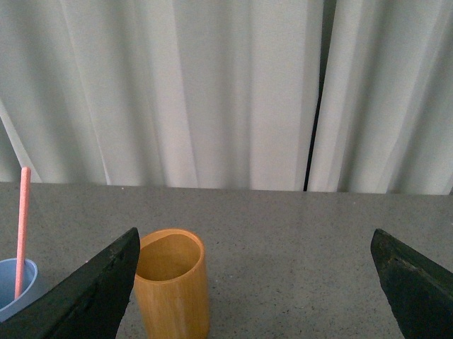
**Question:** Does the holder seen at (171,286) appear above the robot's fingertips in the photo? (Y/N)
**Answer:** N

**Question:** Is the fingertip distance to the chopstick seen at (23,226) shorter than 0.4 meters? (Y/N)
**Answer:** Y

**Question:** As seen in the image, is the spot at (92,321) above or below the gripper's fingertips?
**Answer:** Below

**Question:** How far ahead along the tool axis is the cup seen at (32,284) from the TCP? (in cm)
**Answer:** Roughly 12.2 centimeters

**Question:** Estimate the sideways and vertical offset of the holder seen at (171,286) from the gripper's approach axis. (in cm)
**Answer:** 5.9 centimeters to the left and 15.0 centimeters down

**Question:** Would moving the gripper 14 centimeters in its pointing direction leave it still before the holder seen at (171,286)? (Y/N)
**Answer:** N

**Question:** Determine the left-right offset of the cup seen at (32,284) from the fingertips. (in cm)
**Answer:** 21.6 centimeters to the left

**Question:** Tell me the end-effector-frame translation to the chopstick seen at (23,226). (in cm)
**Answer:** 23.6 centimeters to the left, 13.7 centimeters down and 16.3 centimeters forward

